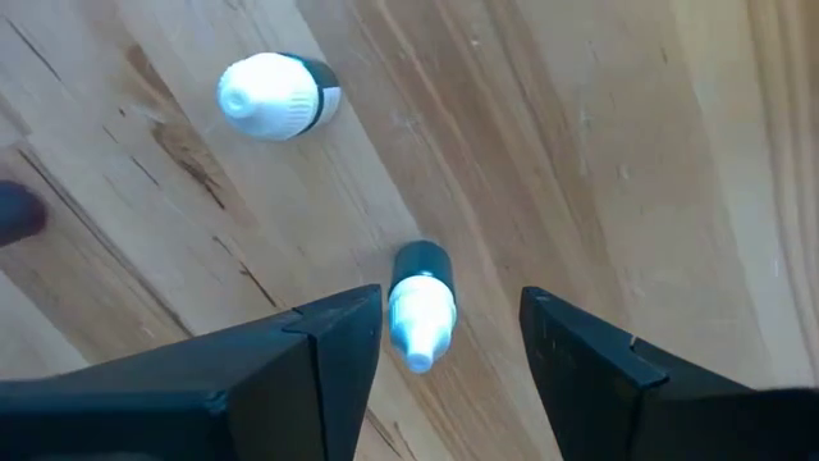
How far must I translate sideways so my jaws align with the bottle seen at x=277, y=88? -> Left: 38 mm
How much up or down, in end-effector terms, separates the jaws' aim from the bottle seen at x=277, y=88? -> Up: 53 mm
